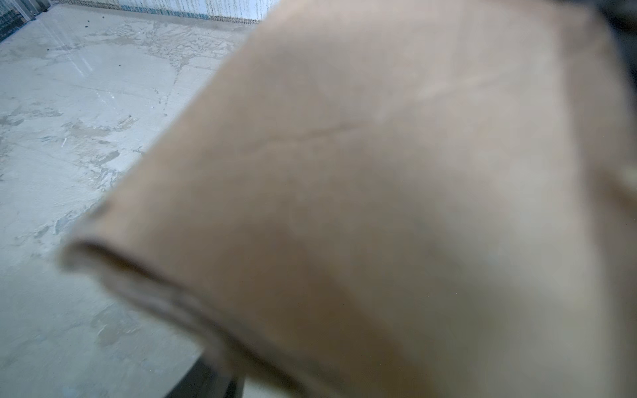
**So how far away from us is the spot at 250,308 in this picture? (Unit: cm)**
11.9

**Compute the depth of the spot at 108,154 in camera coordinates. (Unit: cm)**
22.5

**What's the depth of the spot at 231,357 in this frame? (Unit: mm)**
72

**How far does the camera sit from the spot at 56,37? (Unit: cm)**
32.1

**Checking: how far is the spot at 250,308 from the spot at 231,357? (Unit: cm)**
4.8

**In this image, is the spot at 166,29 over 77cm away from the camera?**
no

